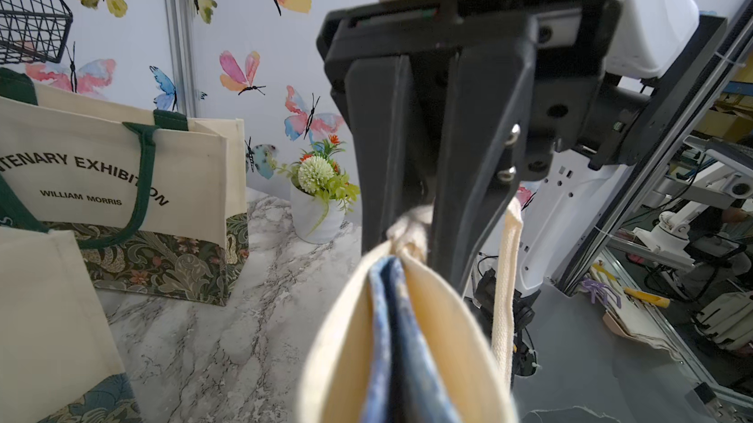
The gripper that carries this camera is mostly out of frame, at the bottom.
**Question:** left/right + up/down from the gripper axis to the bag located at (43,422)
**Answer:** 25.7 cm left / 12.6 cm down

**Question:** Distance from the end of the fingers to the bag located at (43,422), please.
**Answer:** 29.9 cm

